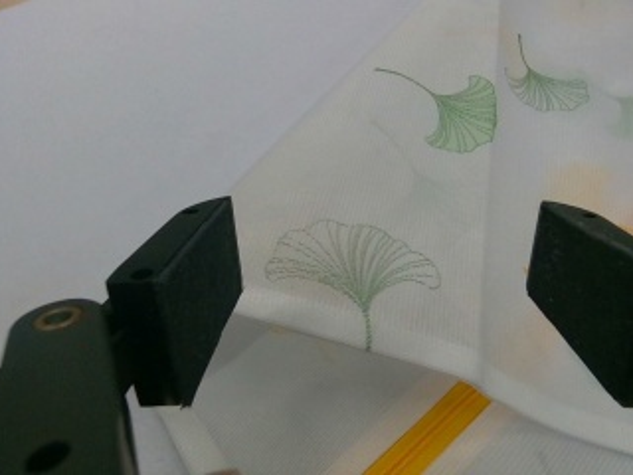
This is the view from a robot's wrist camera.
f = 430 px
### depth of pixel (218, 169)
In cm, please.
22.3 centimetres.

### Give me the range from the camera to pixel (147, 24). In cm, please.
30.0 centimetres.

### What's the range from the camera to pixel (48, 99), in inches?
10.4 inches.

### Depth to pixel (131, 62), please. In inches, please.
11.0 inches.

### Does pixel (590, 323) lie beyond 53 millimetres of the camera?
Yes.

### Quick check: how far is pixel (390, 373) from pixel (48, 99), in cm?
25.1 centimetres.

